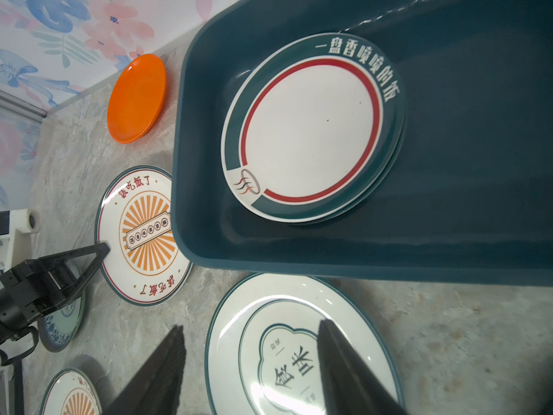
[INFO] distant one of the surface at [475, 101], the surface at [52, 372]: The surface at [52, 372]
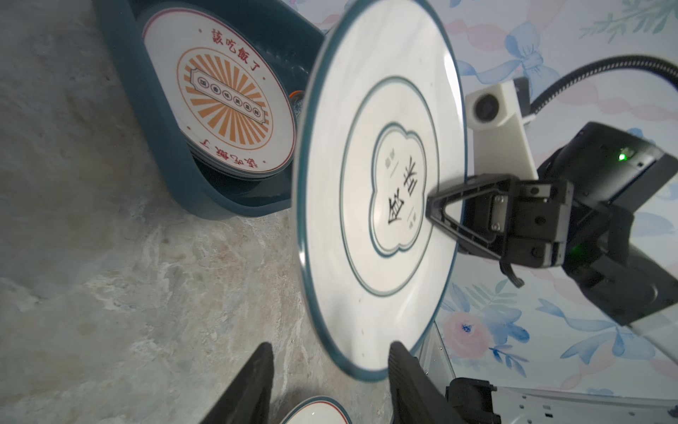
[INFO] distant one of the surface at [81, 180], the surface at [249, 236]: The surface at [249, 236]
